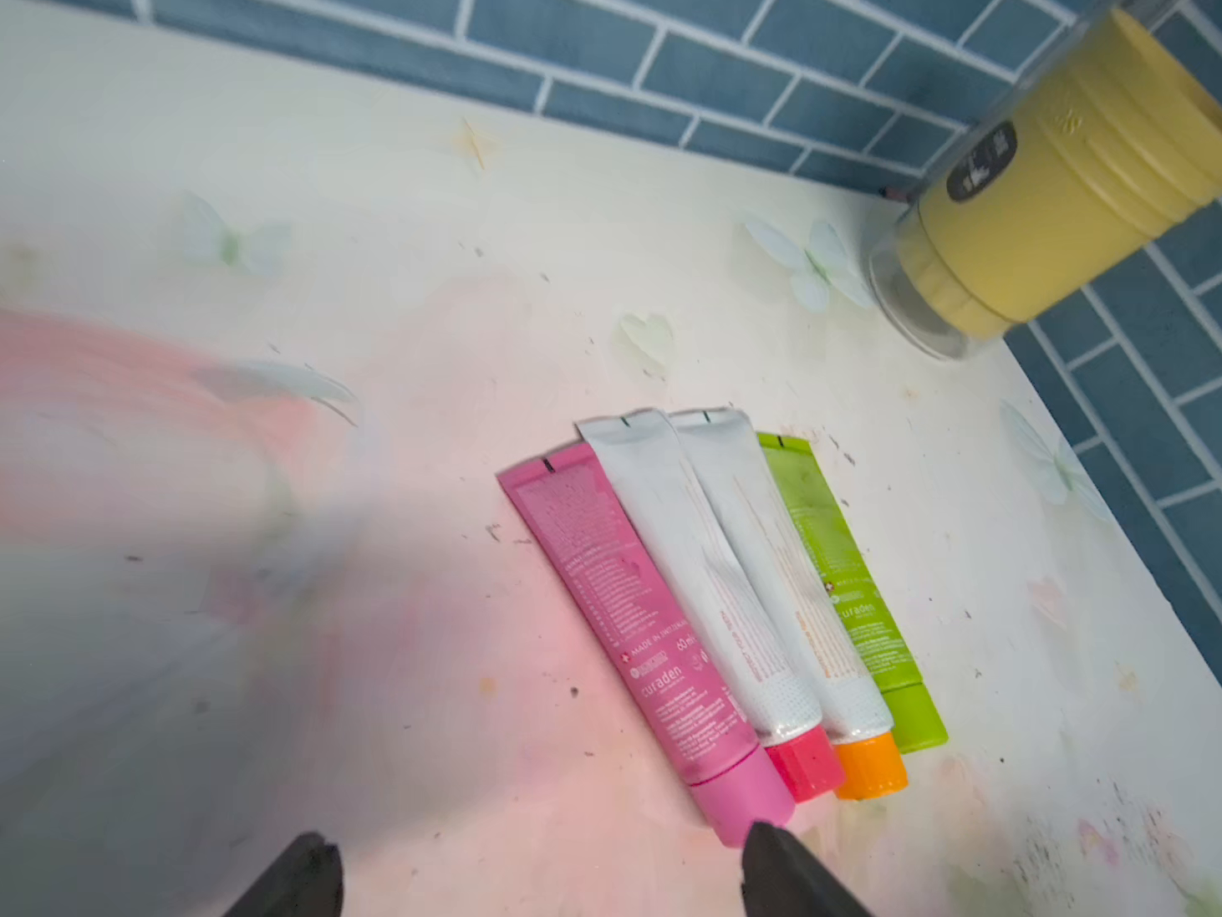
Question: Looking at the ribbed yellow cup, how wide is it in m?
Answer: The ribbed yellow cup: about 0.112 m.

Question: How far away from the viewer does the white orange-capped tube at <776, 581> sit in m?
Answer: Maybe 0.234 m.

Question: What distance separates the table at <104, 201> from the camera in m?
Answer: Maybe 0.207 m.

Question: Of the two, the green tube at <841, 581> and the ribbed yellow cup, which is closest to the camera?
Answer: The green tube is the nearer one.

